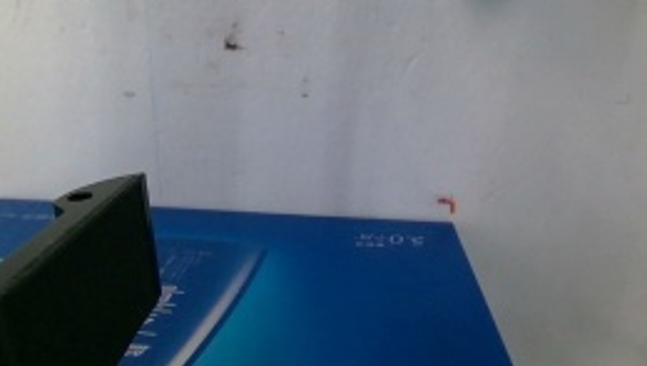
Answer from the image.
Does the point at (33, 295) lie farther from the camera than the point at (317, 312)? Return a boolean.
False
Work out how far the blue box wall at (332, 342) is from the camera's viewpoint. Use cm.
17.2
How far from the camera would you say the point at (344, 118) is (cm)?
26.9
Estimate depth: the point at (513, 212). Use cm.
27.6
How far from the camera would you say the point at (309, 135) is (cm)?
27.2
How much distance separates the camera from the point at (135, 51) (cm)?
26.7
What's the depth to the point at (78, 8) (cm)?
26.3
